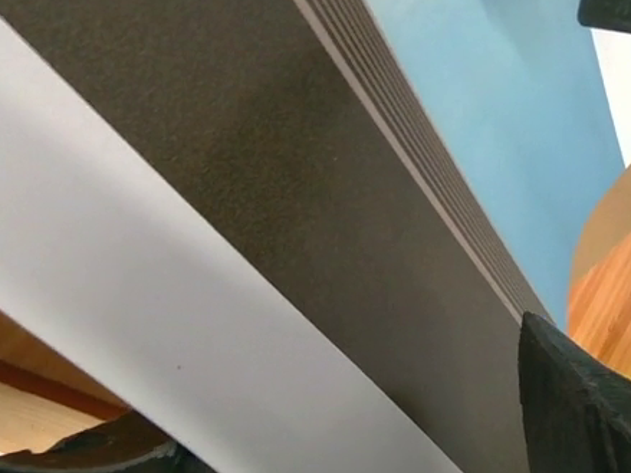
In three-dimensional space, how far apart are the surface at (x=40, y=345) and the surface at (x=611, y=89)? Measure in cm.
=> 26.3 centimetres
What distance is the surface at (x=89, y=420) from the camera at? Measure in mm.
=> 158 millimetres
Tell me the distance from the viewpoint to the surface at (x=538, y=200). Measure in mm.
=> 270 millimetres
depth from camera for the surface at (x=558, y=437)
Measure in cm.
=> 10.2 centimetres
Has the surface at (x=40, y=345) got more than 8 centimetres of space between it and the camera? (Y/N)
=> Y
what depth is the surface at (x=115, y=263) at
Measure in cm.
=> 8.1 centimetres
